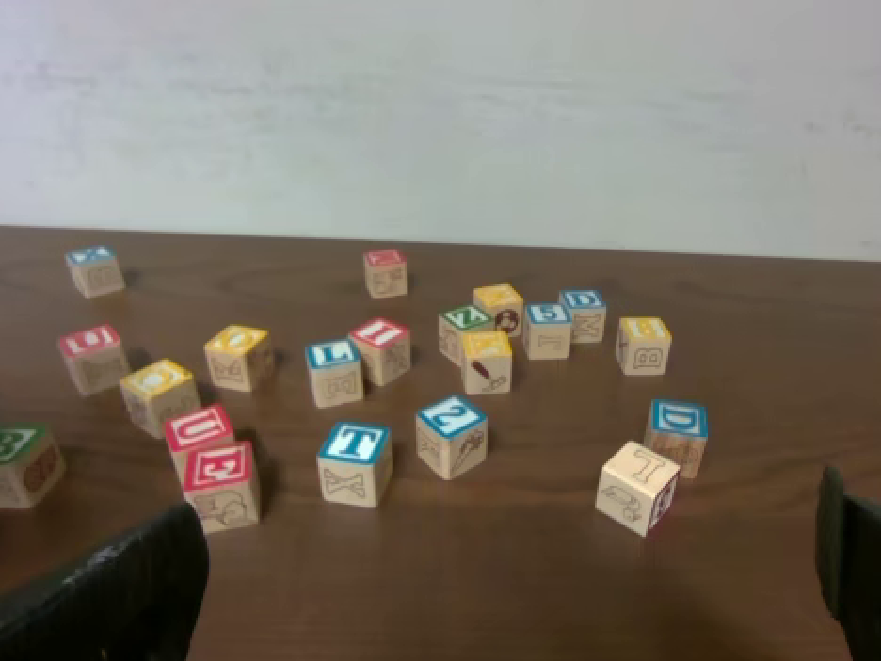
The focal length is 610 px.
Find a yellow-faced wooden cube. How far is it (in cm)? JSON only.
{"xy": [159, 386], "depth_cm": 34.7}
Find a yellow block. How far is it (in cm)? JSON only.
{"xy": [484, 345], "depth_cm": 40.1}
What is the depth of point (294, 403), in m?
0.390
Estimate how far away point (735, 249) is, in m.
0.632
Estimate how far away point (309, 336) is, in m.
0.460
